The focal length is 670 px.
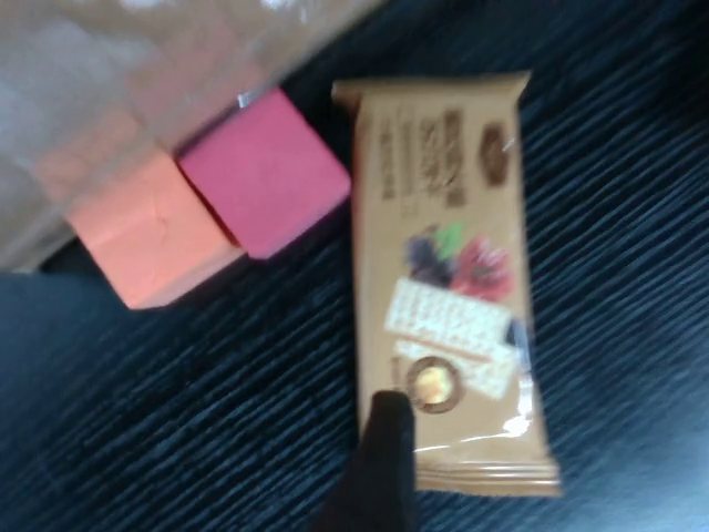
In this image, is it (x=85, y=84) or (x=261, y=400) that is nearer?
(x=85, y=84)

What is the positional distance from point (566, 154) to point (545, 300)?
0.160ft

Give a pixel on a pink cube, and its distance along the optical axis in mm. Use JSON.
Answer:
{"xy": [266, 172], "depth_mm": 200}

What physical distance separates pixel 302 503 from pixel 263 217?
118 mm

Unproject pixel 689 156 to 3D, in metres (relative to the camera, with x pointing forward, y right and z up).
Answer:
(0.219, 0.110, 0.038)

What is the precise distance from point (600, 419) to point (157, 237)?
0.492 ft

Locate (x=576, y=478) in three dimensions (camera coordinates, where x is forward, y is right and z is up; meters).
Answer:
(0.216, 0.072, -0.065)

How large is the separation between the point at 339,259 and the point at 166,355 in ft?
0.218

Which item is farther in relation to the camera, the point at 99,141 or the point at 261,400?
the point at 261,400

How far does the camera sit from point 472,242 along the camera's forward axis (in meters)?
0.207

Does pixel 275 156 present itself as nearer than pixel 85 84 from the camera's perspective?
No

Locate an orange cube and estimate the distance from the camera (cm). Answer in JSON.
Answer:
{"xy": [151, 227], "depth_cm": 19.9}

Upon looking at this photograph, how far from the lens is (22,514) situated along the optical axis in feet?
0.740

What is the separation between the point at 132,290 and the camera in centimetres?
19.6

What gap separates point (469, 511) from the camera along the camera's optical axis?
8.54 inches

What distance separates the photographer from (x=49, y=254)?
8.13 inches

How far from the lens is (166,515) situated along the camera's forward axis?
22.2 centimetres

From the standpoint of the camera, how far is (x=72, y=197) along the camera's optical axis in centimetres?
18.0

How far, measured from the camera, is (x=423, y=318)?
0.678 ft
